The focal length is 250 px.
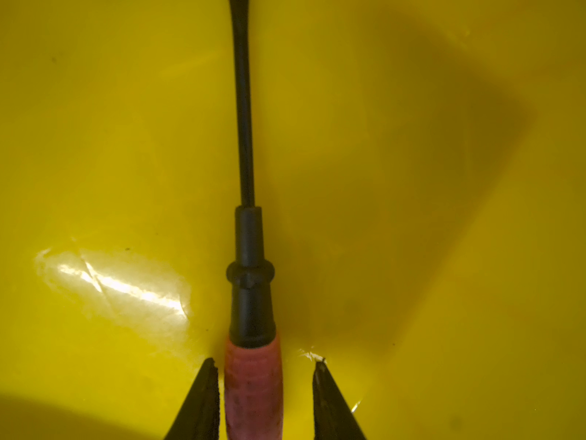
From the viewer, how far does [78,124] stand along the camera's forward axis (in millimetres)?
72

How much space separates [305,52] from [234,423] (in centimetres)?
10.5

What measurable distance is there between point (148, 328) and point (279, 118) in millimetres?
87

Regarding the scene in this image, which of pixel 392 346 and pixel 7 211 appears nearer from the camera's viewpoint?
pixel 7 211

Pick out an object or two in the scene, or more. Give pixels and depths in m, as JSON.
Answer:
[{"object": "yellow bin", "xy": [92, 152], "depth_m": 0.074}, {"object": "screwdriver", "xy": [253, 381], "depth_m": 0.078}]

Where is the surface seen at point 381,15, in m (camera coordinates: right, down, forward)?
(0.026, -0.057, 0.079)

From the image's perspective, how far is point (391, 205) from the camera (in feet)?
0.31

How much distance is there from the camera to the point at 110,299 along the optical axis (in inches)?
3.36

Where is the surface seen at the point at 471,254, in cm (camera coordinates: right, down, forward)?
(7.1, 1.3, 10.2)

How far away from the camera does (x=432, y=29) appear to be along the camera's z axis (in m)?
0.08

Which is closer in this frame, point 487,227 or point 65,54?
point 65,54

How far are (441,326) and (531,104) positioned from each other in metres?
0.09

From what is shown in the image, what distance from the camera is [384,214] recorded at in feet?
0.31

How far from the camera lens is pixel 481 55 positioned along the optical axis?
0.09 m

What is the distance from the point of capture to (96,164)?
7.5cm

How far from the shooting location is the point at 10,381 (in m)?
0.08

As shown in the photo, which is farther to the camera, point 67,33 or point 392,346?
point 392,346

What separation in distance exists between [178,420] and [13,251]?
7.4 cm
